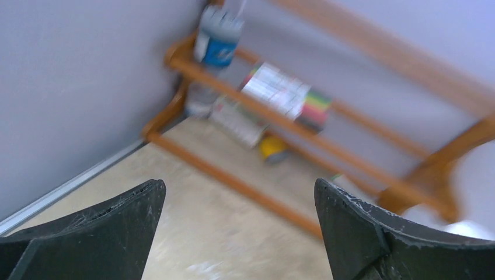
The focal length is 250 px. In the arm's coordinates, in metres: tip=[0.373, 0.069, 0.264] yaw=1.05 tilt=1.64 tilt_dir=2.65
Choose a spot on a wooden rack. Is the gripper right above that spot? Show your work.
Wooden rack: pixel (247, 98)
Going straight down, the gripper lands: below the image
Error right in the image ≈ 0.040 m
Error up in the image ≈ 0.224 m
Image right, in the arm's axes = (cos(yaw), sin(yaw)) = (cos(1.05), sin(1.05)) = (0.498, 0.867)
Image up, in the arm's axes = (-sin(yaw), cos(yaw)) = (-0.867, 0.498)
Move = error right × image right + error up × image up = 0.040 × (0.498, 0.867) + 0.224 × (-0.867, 0.498) = (-0.174, 0.146) m
Target = tip + move = (0.373, 0.069) + (-0.174, 0.146) = (0.199, 0.215) m
Distance to move = √((-0.174)² + 0.146²) = 0.227 m
Lined up (within 0.02 m)? 0.227 ≥ 0.02, so no
